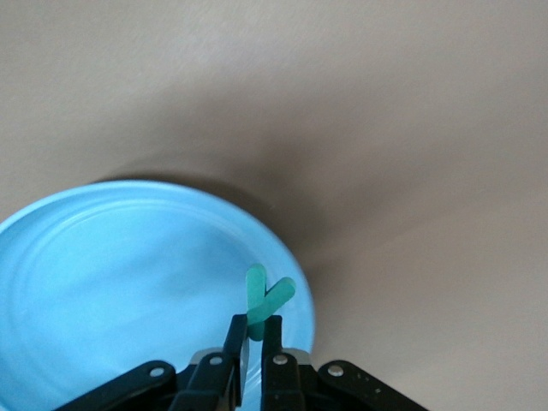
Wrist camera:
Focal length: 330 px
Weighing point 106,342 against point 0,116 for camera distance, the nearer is point 0,116.
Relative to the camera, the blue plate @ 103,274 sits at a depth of 20 cm.
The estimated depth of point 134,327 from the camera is 21 cm.
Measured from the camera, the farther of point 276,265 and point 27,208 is point 276,265.
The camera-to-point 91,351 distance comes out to 21 cm.
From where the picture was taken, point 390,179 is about 21 cm away.
